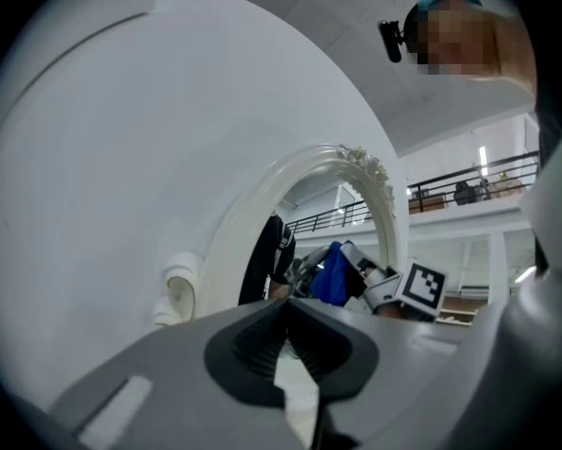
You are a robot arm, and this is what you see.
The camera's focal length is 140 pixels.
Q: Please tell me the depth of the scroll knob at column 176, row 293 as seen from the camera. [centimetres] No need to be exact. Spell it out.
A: thirteen centimetres
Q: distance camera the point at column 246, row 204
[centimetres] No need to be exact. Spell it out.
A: seventeen centimetres
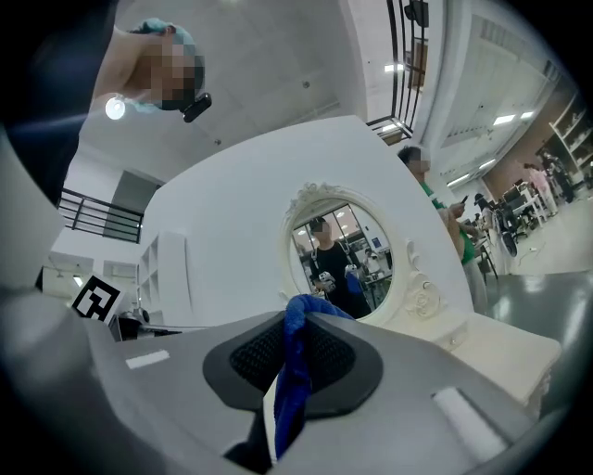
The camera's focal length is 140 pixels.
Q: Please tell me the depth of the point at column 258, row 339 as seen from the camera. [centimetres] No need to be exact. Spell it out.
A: six centimetres
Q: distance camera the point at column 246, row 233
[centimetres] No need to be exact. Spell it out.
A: seventy-two centimetres
